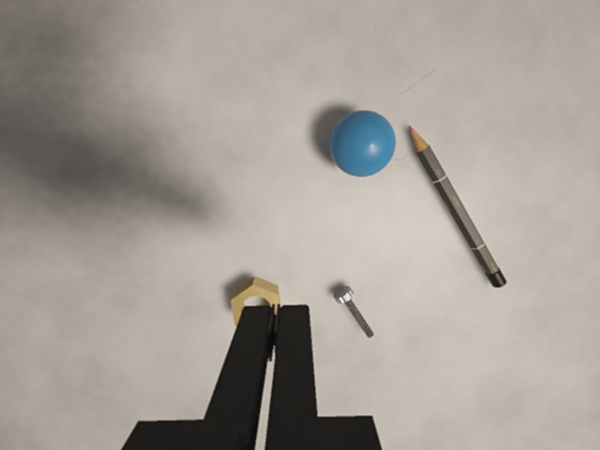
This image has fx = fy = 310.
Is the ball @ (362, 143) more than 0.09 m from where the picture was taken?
yes

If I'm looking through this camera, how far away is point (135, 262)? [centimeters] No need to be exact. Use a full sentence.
In this image, the depth of point (135, 262) is roughly 22 cm.

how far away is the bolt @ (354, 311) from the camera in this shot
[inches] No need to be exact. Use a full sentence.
The z-distance from the camera to the bolt @ (354, 311) is 9 in.

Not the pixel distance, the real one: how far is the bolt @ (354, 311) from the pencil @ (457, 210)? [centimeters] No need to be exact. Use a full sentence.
Measured in 3D, the distance from the bolt @ (354, 311) to the pencil @ (457, 210) is 10 cm.

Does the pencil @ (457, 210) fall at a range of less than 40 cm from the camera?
yes

